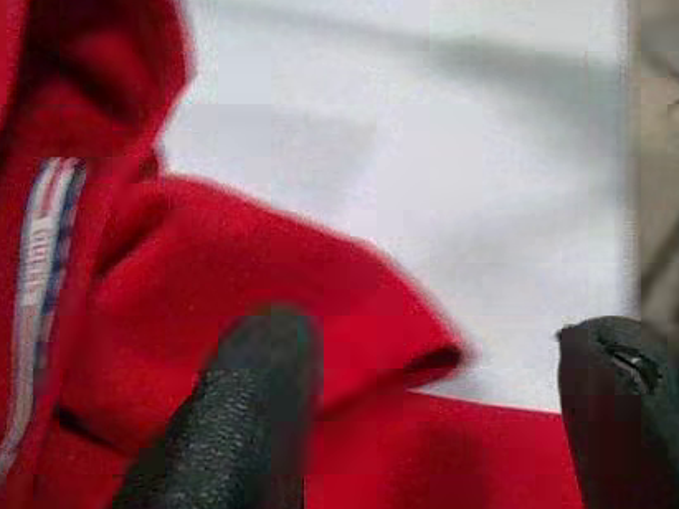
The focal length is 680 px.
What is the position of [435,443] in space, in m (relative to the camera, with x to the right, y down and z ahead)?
(0.020, 0.040, 0.138)

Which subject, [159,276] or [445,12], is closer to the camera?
[159,276]

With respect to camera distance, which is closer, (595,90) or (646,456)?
(646,456)

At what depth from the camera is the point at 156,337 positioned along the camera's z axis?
0.140m

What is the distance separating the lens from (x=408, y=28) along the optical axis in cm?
29.1

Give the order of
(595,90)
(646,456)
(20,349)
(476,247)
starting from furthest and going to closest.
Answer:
(595,90)
(476,247)
(20,349)
(646,456)

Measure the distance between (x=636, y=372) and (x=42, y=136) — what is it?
0.115 metres

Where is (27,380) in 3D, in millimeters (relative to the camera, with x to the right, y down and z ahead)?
(-52, 21, 115)

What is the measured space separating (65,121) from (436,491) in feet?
0.340

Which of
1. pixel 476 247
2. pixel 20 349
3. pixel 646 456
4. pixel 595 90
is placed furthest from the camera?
pixel 595 90

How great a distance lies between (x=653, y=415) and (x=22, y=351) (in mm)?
99

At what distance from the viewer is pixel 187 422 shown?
67mm

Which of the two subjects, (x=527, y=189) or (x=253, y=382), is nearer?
(x=253, y=382)

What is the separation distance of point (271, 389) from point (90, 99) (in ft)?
0.308

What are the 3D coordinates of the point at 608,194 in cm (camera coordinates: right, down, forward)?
(8.8, -2.0, 21.6)

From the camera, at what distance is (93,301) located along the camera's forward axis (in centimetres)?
13.9

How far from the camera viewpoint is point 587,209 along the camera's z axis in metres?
0.211

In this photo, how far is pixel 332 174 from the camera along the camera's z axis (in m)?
0.224

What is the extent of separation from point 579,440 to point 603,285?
10.8 centimetres

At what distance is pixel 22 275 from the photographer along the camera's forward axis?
0.393ft

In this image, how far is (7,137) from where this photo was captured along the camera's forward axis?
12.9 cm

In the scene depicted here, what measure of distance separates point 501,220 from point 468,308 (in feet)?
0.131

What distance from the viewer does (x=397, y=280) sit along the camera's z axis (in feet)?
0.509
